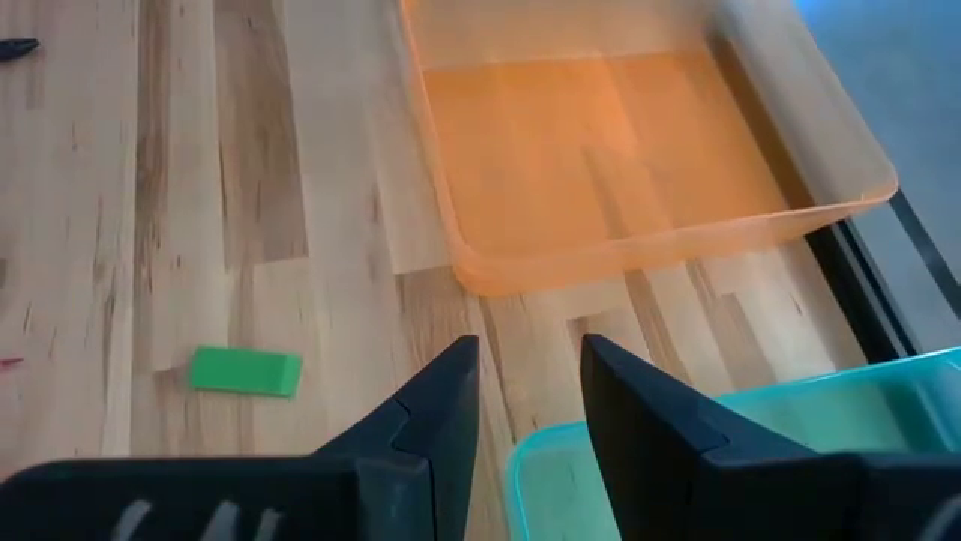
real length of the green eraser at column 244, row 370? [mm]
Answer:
Roughly 52 mm
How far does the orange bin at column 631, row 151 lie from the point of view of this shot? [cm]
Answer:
Roughly 33.8 cm
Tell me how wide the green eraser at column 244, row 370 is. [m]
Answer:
Roughly 0.022 m
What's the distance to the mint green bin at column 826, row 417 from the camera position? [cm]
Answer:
Roughly 28.3 cm
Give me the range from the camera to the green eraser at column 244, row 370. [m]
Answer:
Roughly 0.237 m
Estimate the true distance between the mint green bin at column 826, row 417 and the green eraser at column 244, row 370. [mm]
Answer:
Roughly 323 mm
